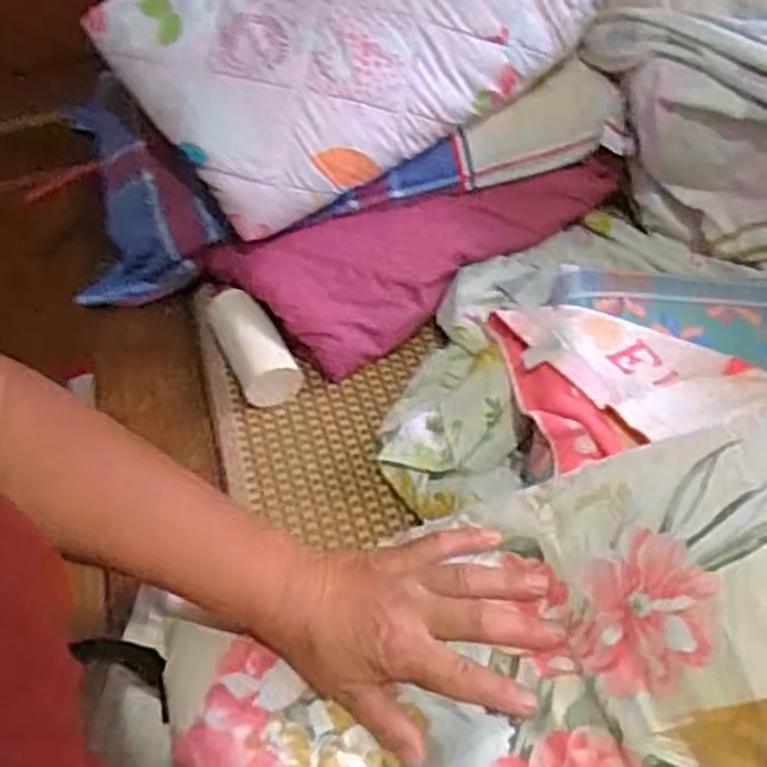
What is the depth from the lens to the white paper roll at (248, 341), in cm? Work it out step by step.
Edges: (224, 289), (283, 404)
Real size across the view ≈ 13.0 cm
Size in the image = √((283 − 224)² + (404 − 289)²) = 129 px
Focal length ≈ 830 px
Depth = focal length × real size ÷ size in the image = 830 × 13.0 ÷ 129 = 83.6 cm
